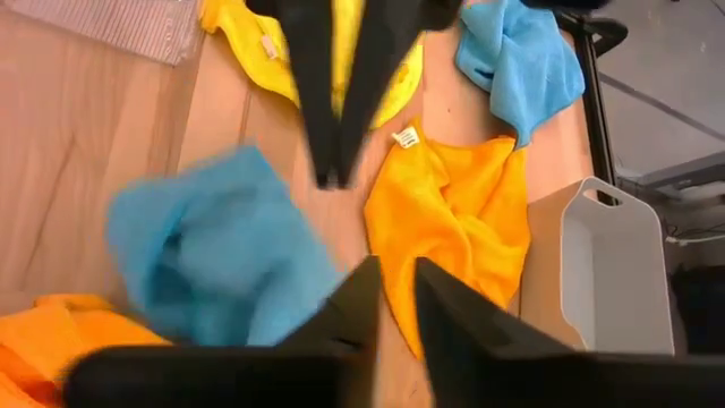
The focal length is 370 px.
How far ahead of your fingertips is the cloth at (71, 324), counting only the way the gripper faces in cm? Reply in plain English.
6.3 cm forward.
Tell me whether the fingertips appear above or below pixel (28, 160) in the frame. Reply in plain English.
In the frame, the fingertips are below pixel (28, 160).
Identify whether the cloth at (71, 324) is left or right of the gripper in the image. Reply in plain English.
Left!
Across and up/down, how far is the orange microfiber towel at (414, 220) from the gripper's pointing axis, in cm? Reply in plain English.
The in-plane displacement from the gripper axis to the orange microfiber towel at (414, 220) amounts to 3.4 cm right and 7.5 cm down.
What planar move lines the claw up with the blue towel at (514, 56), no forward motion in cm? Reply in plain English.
Move 17.2 cm right and 7.1 cm up to align with the blue towel at (514, 56).
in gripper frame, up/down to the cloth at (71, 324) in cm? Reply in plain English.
7.1 cm down in the tool frame.
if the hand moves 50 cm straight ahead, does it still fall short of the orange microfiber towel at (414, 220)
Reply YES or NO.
NO
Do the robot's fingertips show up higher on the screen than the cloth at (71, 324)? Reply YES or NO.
YES.
